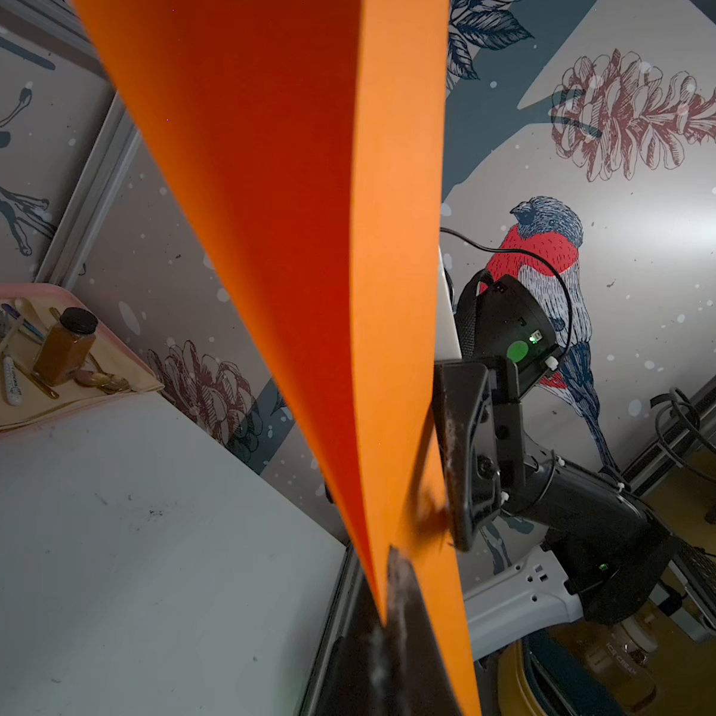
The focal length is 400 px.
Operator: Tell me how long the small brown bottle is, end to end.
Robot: 11.7 centimeters
